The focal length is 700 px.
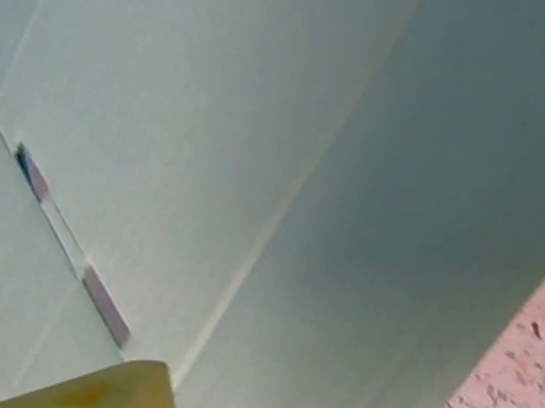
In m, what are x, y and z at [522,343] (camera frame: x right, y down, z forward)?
(0.055, 0.031, 0.149)

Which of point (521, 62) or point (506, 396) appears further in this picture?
point (506, 396)

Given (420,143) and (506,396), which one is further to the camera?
(506,396)

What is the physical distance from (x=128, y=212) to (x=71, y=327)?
3.0cm

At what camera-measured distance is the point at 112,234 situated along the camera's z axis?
0.15m

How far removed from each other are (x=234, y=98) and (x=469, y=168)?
0.166 feet

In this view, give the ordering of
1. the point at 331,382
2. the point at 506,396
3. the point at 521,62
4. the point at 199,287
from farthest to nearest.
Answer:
the point at 506,396 → the point at 199,287 → the point at 331,382 → the point at 521,62

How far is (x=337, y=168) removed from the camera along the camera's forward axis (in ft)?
0.36

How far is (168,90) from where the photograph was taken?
5.57 inches

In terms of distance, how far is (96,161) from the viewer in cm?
15.7

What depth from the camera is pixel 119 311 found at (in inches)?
5.80

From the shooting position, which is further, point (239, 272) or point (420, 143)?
point (239, 272)

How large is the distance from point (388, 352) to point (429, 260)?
0.052ft

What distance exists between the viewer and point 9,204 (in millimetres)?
182

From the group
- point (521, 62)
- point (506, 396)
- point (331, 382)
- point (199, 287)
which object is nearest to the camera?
point (521, 62)

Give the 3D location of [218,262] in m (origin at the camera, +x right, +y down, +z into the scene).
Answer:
(-0.009, 0.010, 0.128)

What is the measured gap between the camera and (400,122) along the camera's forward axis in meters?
0.10

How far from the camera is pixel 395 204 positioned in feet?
0.33

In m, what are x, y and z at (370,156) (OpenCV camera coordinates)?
(0.015, -0.007, 0.105)

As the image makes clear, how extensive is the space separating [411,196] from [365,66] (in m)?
0.02

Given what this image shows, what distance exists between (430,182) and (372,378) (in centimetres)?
3.1

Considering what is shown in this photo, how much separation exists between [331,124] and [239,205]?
0.96 inches

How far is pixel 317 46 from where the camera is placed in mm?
114
